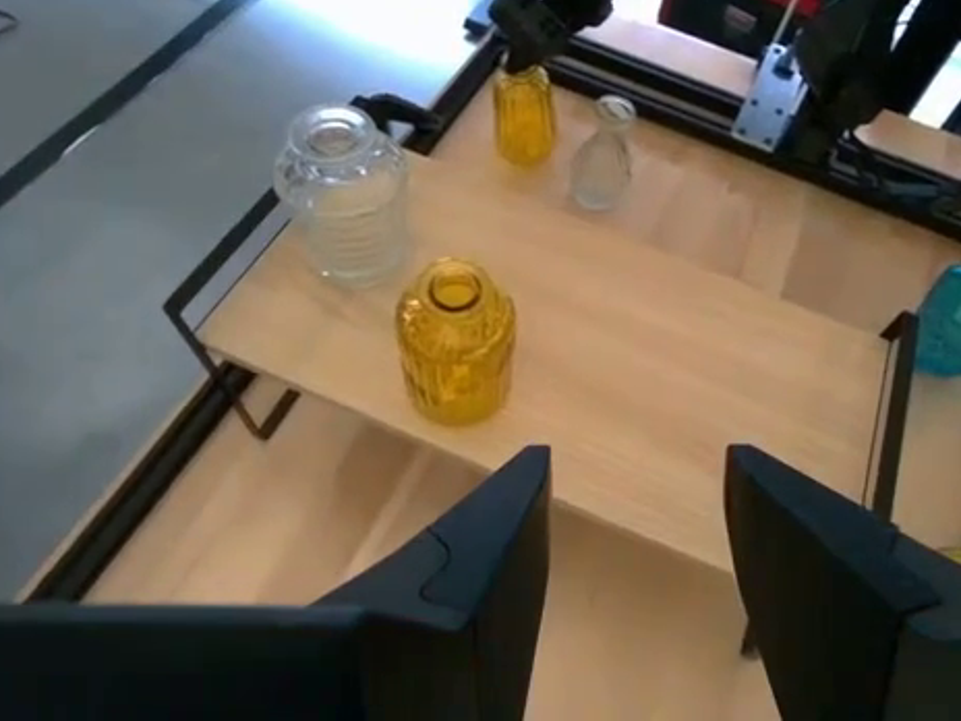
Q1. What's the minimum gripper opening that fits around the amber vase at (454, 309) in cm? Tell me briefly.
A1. It's about 5.8 cm across.

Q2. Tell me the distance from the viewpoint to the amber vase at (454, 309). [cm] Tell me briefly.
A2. The amber vase at (454, 309) sits about 32.1 cm away.

